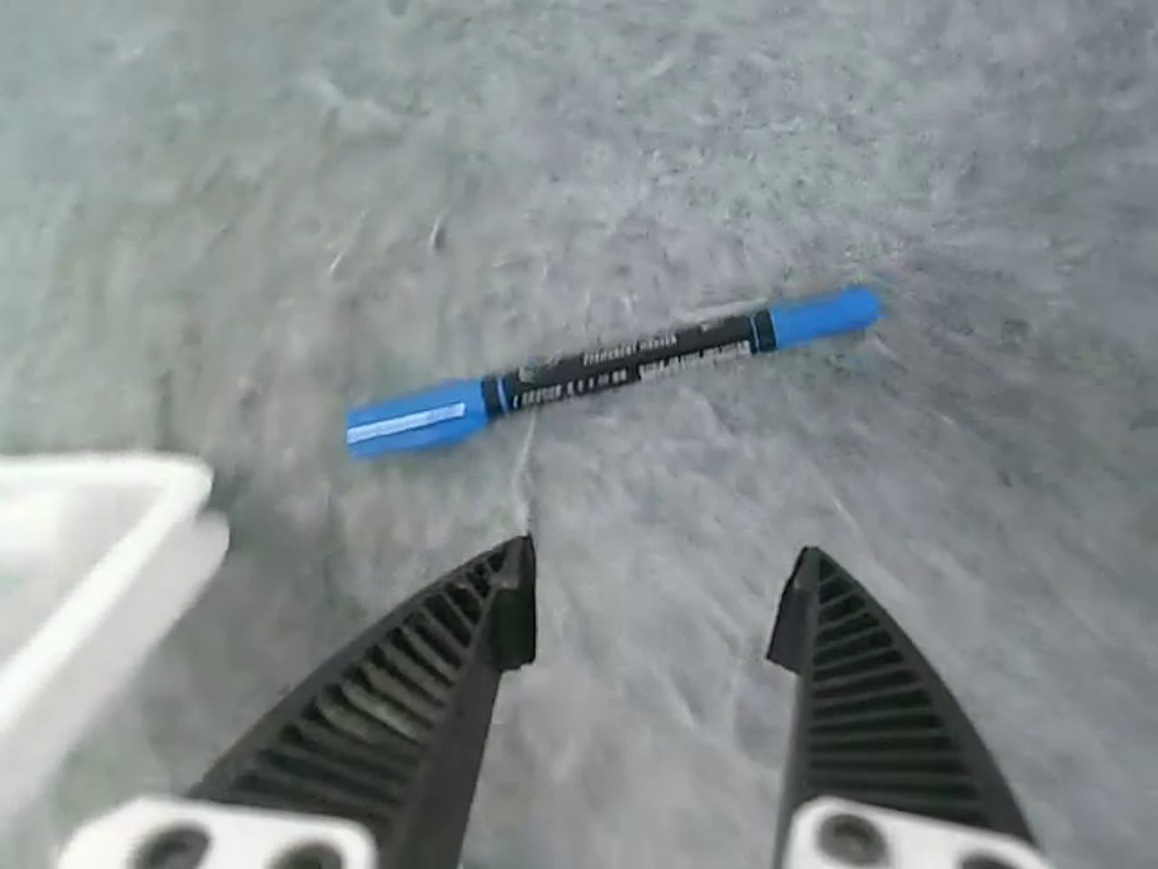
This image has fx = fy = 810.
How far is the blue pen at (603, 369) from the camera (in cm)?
21.8
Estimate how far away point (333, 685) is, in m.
0.096
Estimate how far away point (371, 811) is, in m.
0.079
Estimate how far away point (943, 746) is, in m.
0.088
